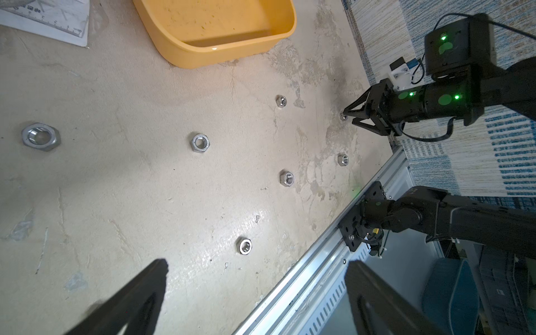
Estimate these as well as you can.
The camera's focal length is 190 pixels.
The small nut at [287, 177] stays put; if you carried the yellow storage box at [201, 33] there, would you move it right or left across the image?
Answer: right
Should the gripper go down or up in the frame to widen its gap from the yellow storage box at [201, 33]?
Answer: down
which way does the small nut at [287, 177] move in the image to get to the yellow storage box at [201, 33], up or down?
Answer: up
